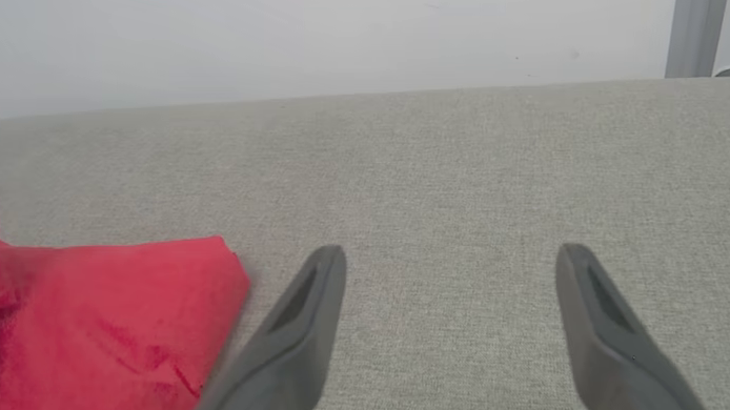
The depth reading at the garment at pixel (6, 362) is 23.3 cm.
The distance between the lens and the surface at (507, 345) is 23.8 cm.
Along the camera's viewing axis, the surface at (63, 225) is 38.3 cm out.
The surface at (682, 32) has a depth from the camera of 53.3 cm.
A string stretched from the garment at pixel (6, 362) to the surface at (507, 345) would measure 21.1 cm.
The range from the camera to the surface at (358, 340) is 25.8 cm.
